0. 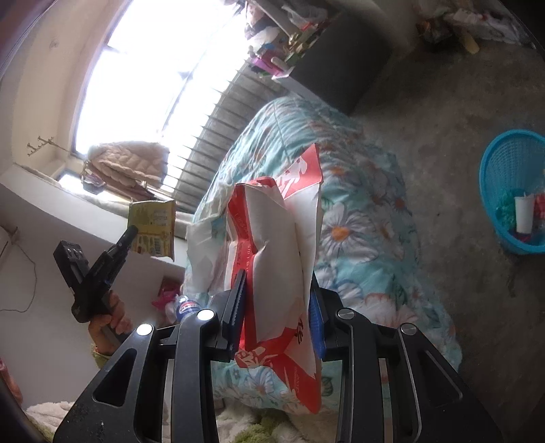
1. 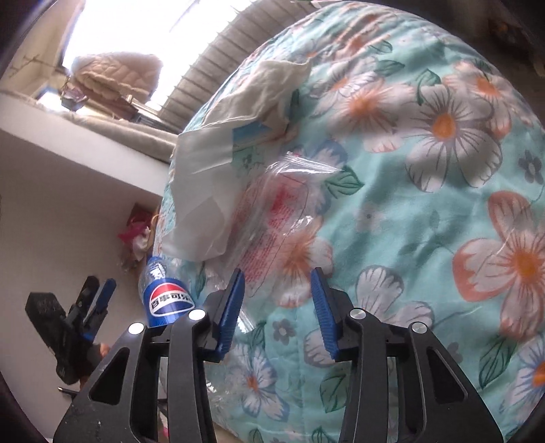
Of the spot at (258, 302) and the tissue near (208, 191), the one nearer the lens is the spot at (258, 302).
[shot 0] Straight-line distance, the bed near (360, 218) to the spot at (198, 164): 8 feet.
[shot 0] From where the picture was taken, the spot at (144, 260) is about 4 feet away.
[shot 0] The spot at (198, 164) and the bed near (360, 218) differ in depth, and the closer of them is the bed near (360, 218).
